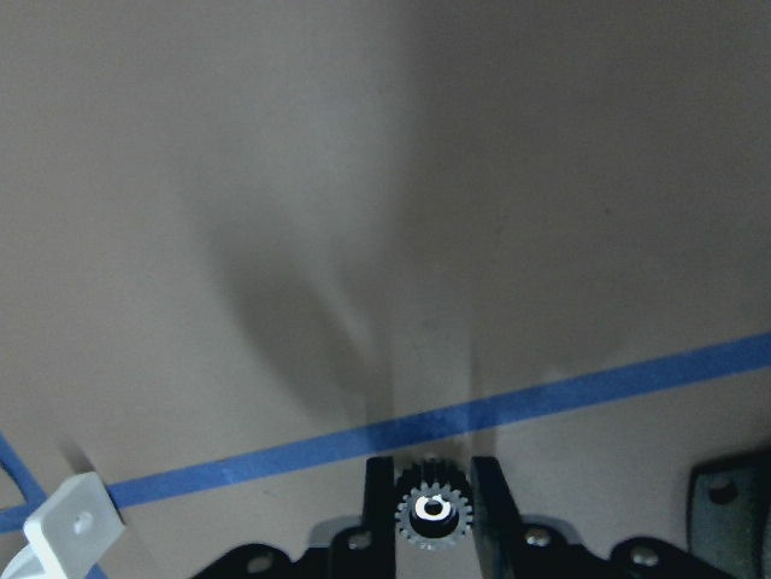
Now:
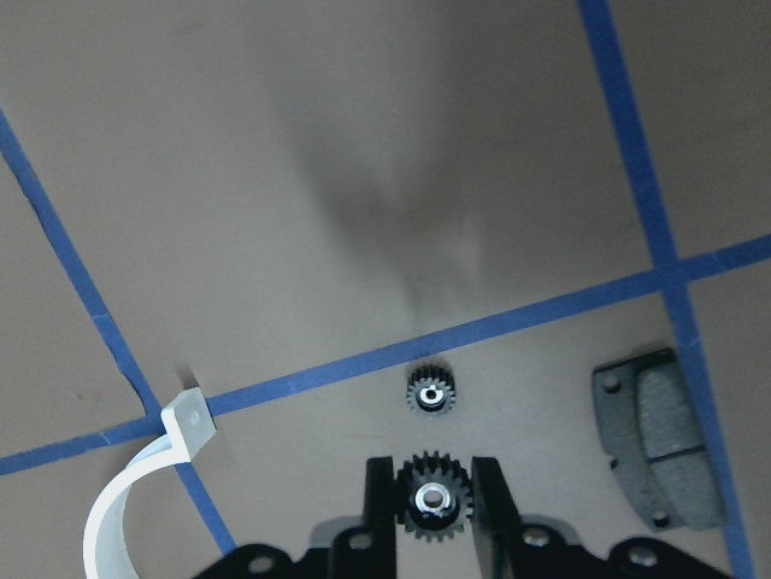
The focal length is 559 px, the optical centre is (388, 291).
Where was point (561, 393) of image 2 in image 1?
[641, 498]
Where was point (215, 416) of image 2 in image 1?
[121, 508]
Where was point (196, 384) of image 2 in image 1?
[91, 467]
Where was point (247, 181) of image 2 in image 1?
[129, 168]
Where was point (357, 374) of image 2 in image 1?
[325, 462]
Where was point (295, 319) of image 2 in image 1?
[226, 382]
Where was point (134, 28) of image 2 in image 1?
out of view
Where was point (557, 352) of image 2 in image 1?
[639, 442]
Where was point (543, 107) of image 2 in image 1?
[654, 35]
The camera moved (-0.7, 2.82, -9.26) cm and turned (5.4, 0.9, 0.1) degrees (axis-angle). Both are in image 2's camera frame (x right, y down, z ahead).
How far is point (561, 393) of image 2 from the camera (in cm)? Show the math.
In image 1: (641, 498)
Lens distortion: small
Corrected for the turn = (641, 498) rotated by (-5.4, -0.9, -0.1) degrees = (641, 558)
Parallax in y = 558 − 393 = 165 px
Pixels from centre = 558 − 291 = 267 px
Depth = (focal length × move down − pixels from centre × move ahead) / parallax = (559 × 2.82 − 267 × (-9.26)) / 165 = (1576.38 − (-2472.42)) / 165 = 4048.8 / 165 = 24.5 cm
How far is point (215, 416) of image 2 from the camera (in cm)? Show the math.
In image 1: (121, 508)
Lens distortion: small
Corrected for the turn = (121, 508) rotated by (-5.4, -0.9, -0.1) degrees = (99, 574)
Parallax in y = 574 − 416 = 158 px
Pixels from centre = 574 − 291 = 283 px
Depth = (focal length × move down − pixels from centre × move ahead) / parallax = (559 × 2.82 − 283 × (-9.26)) / 158 = (1576.38 − (-2620.58)) / 158 = 4196.96 / 158 = 26.6 cm
